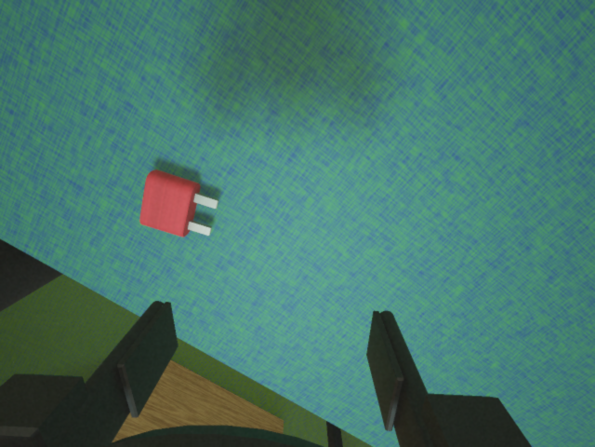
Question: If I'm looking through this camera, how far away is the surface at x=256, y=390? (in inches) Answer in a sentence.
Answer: The z-distance from the camera to the surface at x=256, y=390 is 57.3 inches.

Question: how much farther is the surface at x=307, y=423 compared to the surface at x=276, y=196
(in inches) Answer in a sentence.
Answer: With the surface at x=276, y=196 set to zero depth, the surface at x=307, y=423 sits at 52.1 inches.

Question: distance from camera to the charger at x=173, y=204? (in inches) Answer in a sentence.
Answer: Measured from the camera, the charger at x=173, y=204 is 7.4 inches away.

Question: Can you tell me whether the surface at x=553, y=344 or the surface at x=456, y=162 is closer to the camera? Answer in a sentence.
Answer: Between the surface at x=553, y=344 and the surface at x=456, y=162, the lens is nearest to the surface at x=456, y=162.

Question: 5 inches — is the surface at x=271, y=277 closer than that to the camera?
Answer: no

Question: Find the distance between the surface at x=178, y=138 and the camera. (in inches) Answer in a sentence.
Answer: The range from the camera to the surface at x=178, y=138 is 7.5 inches.

